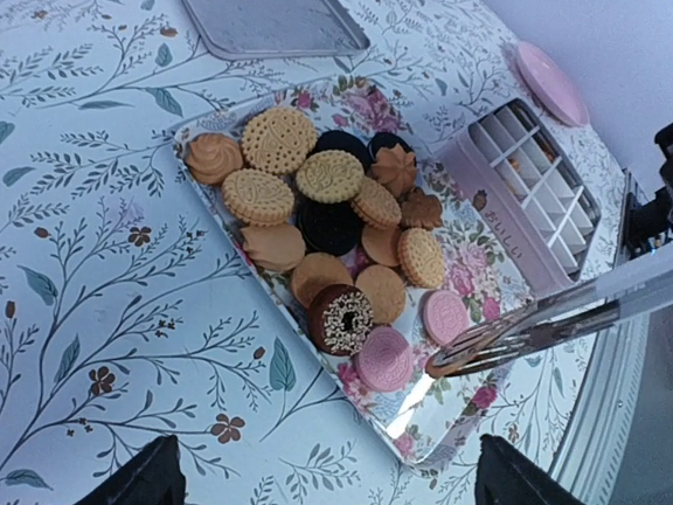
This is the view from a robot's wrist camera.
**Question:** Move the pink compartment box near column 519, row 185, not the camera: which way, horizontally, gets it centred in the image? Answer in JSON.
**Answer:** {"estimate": "left"}

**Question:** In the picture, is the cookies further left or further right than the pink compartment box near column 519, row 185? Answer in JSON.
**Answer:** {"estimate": "left"}

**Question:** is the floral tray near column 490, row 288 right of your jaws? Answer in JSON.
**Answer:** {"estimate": true}

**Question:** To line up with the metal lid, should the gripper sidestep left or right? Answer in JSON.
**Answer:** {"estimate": "left"}

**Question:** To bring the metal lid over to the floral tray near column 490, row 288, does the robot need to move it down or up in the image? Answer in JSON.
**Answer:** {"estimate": "down"}

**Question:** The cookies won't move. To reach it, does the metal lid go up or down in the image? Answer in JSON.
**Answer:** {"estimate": "down"}

